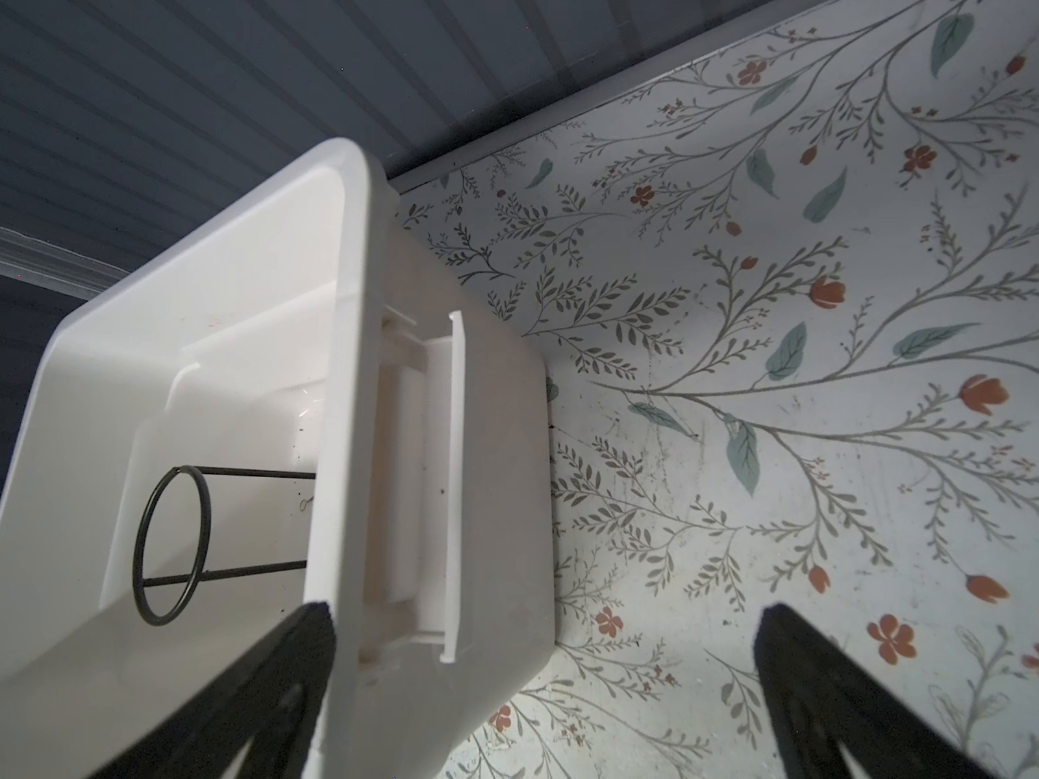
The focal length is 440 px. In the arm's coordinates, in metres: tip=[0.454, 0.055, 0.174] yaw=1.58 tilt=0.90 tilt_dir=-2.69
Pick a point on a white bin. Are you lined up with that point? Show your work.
White bin: at (297, 328)
Spot straight below the gripper: (687, 572)
Gap right in the picture ≈ -0.207 m
Gap up in the picture ≈ 0.135 m
Picture right, in the arm's axes = (cos(yaw), sin(yaw)) = (cos(1.58), sin(1.58)) = (-0.009, 1.000)
Picture up, in the arm's axes = (-sin(yaw), cos(yaw)) = (-1.000, -0.009)
Move = gap right · picture right + gap up · picture up = -0.207 · (-0.009, 1.000) + 0.135 · (-1.000, -0.009) = (-0.133, -0.208) m
Target = tip + move = (0.454, 0.055) + (-0.133, -0.208) = (0.321, -0.153) m
Distance to move = √((-0.133)² + (-0.208)²) = 0.247 m
Lined up (within 0.02 m)? 0.247 ≥ 0.02, so no
